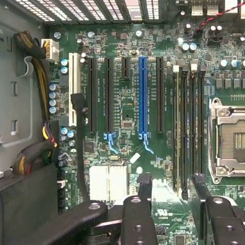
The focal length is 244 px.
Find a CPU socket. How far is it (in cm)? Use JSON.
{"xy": [240, 140], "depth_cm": 28.9}
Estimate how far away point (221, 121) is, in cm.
28.6
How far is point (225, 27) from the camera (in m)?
0.293
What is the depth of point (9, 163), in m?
0.230
